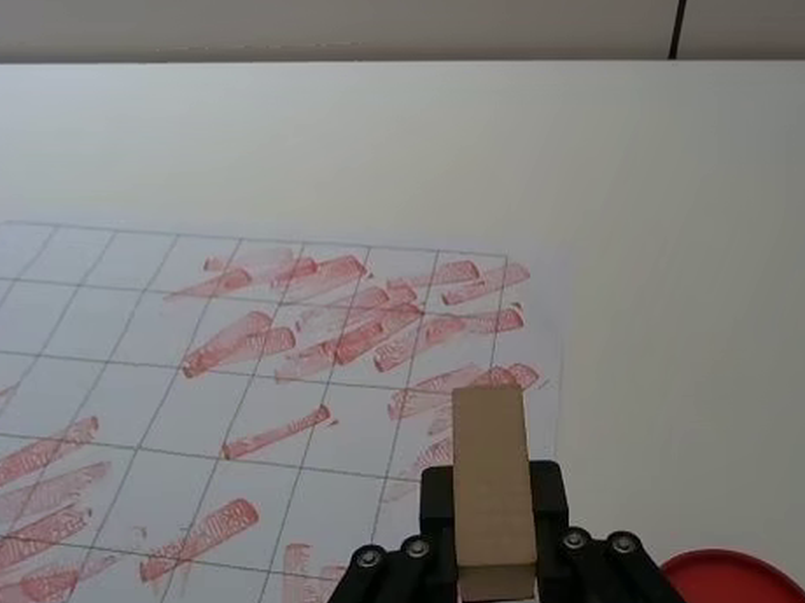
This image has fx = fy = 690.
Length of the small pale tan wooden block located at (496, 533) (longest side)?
About 0.048 metres.
